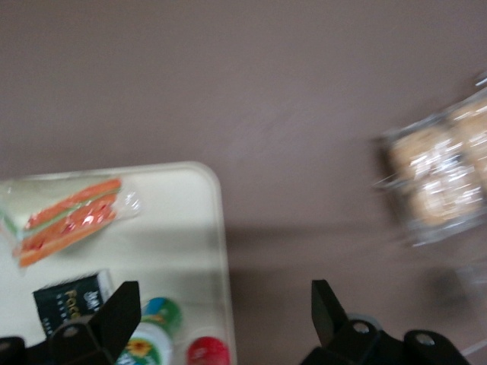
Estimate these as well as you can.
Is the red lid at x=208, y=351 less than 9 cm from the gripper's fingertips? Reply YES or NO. NO
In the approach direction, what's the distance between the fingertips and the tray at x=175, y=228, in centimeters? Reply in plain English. For the fingertips to be even with the tray at x=175, y=228, the arm must advance 18.5 cm.
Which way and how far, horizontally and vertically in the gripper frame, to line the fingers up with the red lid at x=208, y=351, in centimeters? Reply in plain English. To line the gripper up with the red lid at x=208, y=351 in its own frame, it should move 3.4 cm left and 15.3 cm down.
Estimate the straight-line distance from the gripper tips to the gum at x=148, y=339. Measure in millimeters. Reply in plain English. The gap between the jaw tips and the gum at x=148, y=339 is about 161 mm.
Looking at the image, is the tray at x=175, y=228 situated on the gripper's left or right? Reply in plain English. Horizontally, the tray at x=175, y=228 is offset from the gripper to the left.
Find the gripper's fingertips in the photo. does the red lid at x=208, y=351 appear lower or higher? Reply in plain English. The red lid at x=208, y=351 is lower in the photo.
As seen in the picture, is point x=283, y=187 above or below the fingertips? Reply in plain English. Point x=283, y=187 appears above the fingertips in the picture.
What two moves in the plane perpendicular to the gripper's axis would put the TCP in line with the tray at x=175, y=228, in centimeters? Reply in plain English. In the end effector's frame, pointing the fingers straight at the tray at x=175, y=228 calls for a shift of 7.5 cm left and 2.4 cm down.
